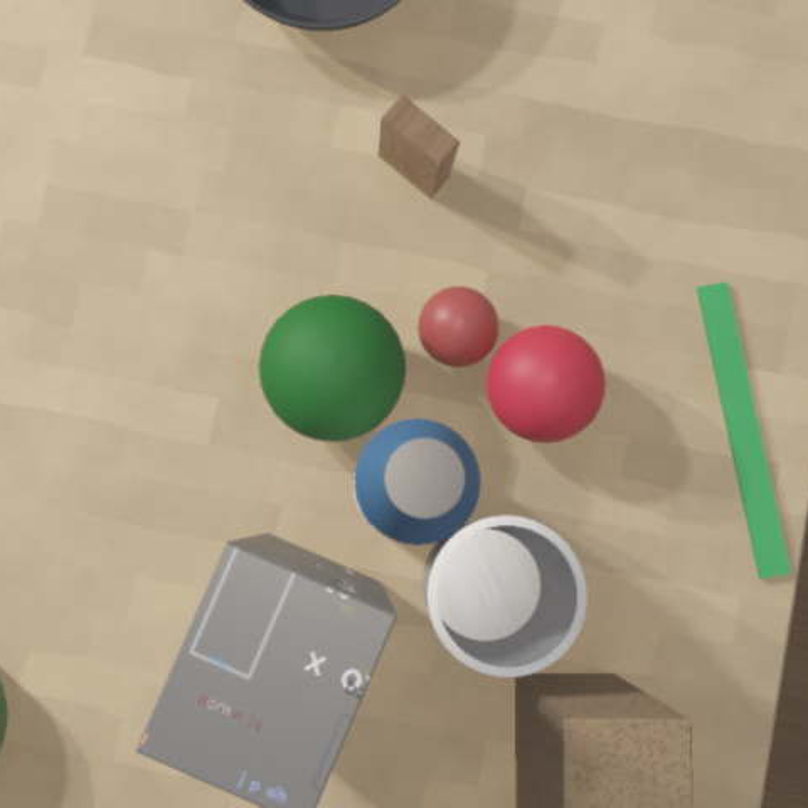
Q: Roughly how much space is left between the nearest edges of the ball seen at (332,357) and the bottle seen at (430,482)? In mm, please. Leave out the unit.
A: 5
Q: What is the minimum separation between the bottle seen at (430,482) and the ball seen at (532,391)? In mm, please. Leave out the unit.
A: 28
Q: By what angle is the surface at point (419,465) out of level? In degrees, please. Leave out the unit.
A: 0
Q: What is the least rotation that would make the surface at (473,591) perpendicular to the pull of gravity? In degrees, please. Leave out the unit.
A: 0
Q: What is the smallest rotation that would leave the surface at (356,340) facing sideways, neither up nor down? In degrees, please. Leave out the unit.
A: 66
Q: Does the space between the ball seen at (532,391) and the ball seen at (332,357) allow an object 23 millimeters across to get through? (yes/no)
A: Yes
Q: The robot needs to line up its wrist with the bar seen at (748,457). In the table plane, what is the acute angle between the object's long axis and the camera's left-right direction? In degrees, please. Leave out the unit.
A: 79
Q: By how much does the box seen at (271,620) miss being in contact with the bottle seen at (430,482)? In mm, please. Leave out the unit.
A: 22
